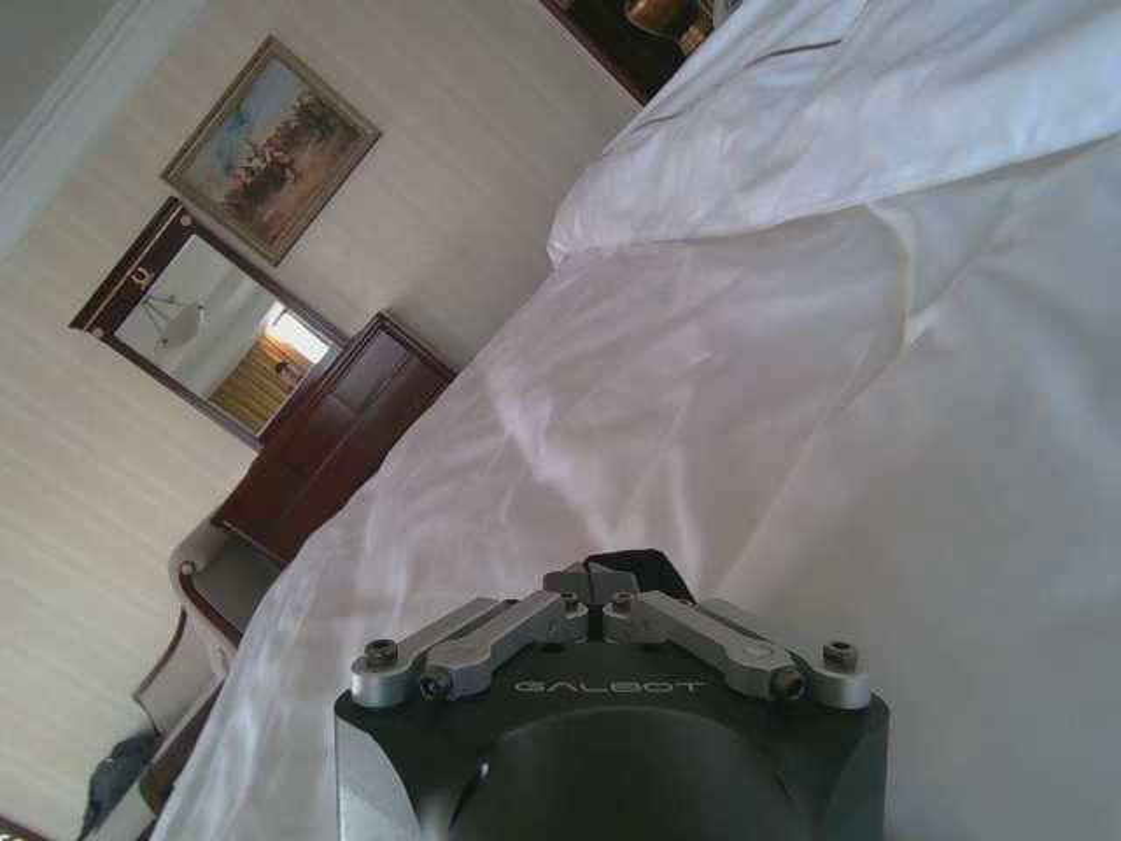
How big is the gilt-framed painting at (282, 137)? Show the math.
Real size ≈ 79.5 cm
Endpoints: (217, 219), (326, 84)
Size in the image = √((326 − 217)² + (219 − 84)²) = 174 px
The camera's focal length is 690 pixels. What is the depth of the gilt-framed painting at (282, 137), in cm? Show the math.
Distance from the camera = focal length × real size ÷ size in the image = 690 × 79.5 ÷ 174 = 315.3 cm
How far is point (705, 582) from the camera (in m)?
0.309
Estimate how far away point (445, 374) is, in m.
2.995
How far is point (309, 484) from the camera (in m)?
2.991
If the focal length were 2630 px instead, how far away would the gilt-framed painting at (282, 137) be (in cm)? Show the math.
Distance from the camera = focal length × real size ÷ size in the image = 2630 × 79.5 ÷ 174 = 1201.6 cm
